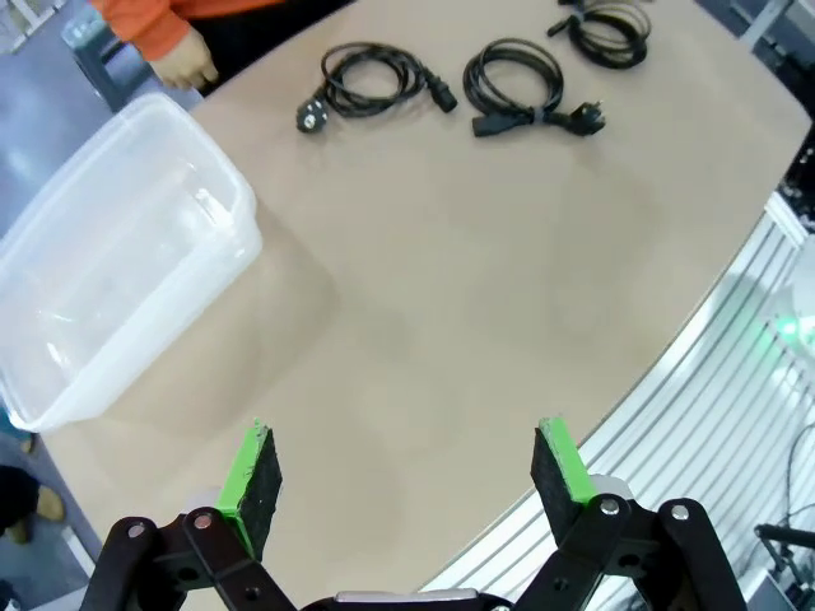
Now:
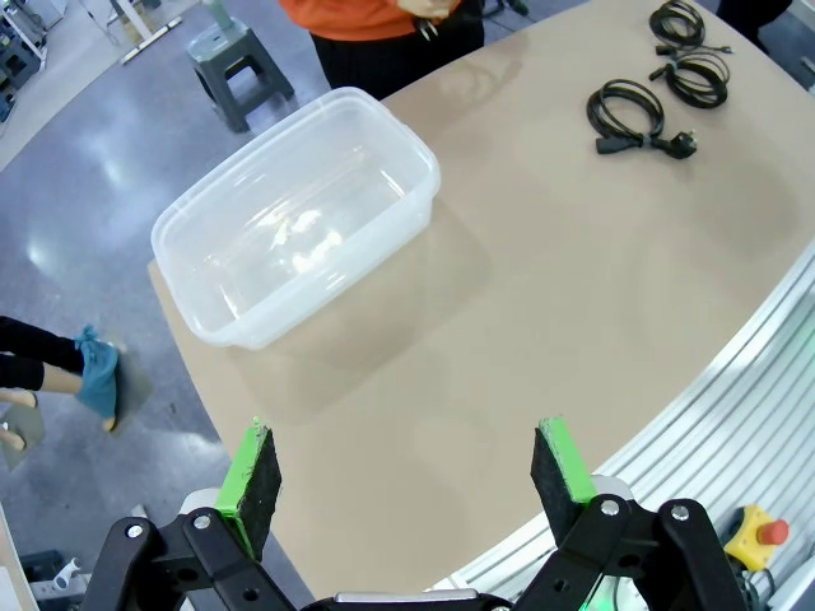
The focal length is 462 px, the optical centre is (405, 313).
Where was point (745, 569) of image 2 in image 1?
hidden
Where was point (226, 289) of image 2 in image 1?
[57, 348]
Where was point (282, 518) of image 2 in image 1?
hidden
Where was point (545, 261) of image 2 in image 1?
[405, 287]
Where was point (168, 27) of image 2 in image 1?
[55, 9]
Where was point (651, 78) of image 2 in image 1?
[549, 33]
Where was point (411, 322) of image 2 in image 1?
[248, 377]
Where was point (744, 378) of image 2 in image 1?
[670, 383]
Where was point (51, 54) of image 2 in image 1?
out of view
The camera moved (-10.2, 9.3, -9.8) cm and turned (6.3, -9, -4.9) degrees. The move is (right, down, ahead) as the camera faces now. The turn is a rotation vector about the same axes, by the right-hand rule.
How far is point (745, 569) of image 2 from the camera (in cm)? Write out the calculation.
Same point in image 1: hidden, so can't triangulate
Estimated depth ≈ 47.7 cm
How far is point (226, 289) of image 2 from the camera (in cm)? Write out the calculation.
Same point in image 1: (57, 348)
Lens distortion: too large to triangulate
Estimated depth ≈ 58.6 cm
